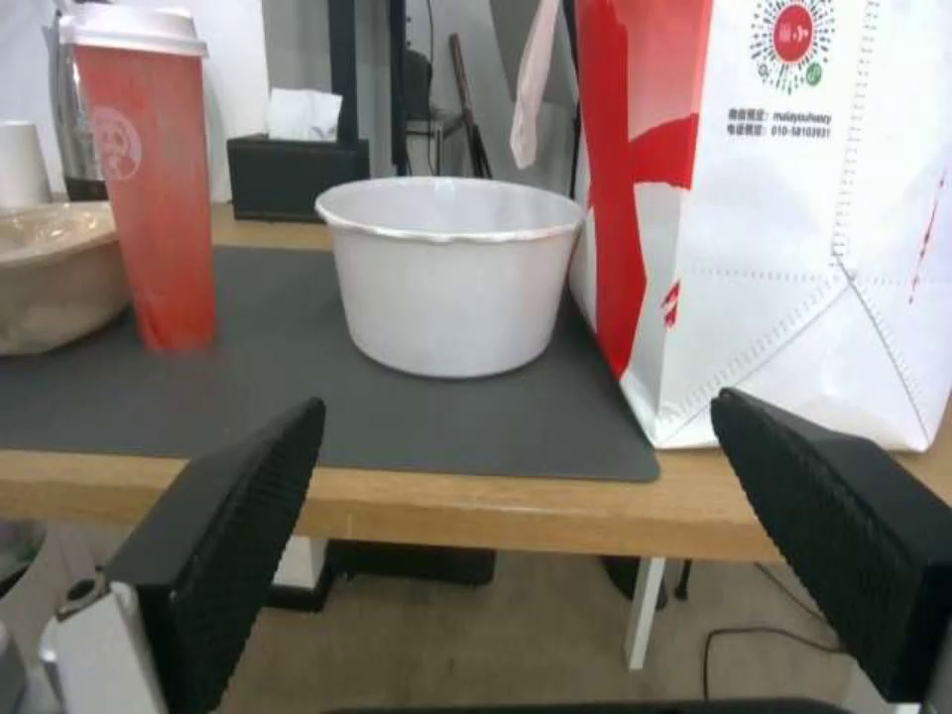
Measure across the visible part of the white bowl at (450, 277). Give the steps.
Physical size ≈ 18.0 cm
Edge pixels: (337, 272), (563, 282)
Apparent size = sqrt((563 - 337)^2 + (282 - 272)^2) = 226 px
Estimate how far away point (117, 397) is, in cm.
32.7
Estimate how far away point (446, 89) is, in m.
2.899
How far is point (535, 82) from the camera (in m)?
0.361
